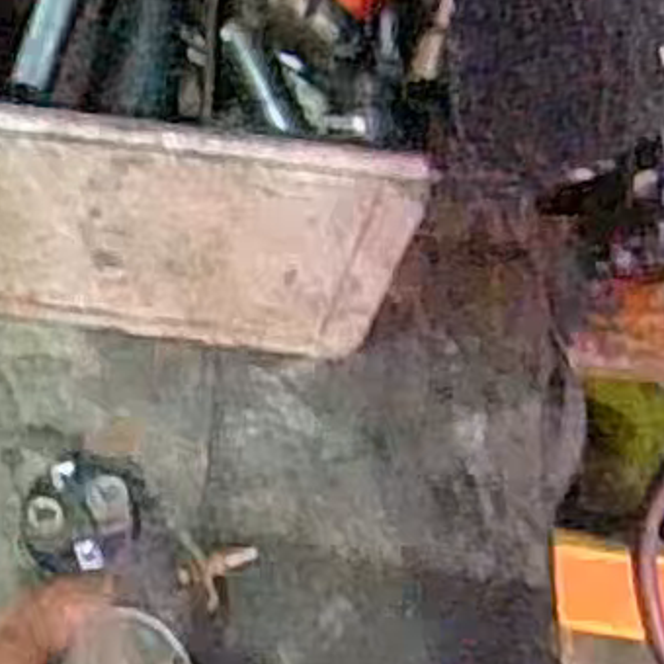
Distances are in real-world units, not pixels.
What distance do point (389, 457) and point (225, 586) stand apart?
0.092 m

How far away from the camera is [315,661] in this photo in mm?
520

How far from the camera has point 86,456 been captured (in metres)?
0.536

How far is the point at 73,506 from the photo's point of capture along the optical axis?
0.499 m

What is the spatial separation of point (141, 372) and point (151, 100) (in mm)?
125

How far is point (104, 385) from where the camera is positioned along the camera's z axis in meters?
0.555

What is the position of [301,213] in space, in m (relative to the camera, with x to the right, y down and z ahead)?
(-0.012, -0.044, 0.475)

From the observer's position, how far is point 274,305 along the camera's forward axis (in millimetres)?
539

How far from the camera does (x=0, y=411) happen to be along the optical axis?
539mm

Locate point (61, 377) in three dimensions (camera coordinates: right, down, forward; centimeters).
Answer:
(-11.8, 2.0, 55.1)

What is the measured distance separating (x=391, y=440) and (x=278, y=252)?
0.357 ft

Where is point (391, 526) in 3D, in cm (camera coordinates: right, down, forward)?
(2.3, 7.8, 54.6)

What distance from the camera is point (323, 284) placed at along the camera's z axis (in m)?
0.521

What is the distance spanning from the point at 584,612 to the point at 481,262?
2.078ft

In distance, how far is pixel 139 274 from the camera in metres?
0.516

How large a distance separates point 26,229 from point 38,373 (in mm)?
86

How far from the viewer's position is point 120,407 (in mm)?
552
